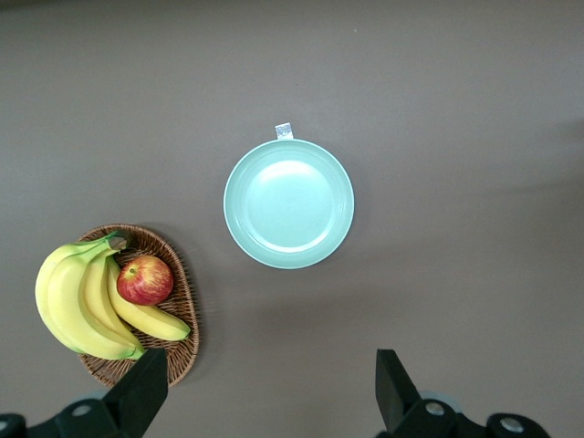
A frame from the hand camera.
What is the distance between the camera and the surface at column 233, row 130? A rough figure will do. 55 cm
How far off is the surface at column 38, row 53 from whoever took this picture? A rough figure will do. 55 cm
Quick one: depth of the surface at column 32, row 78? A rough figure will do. 55 cm
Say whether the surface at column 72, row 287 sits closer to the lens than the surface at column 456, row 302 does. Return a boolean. true
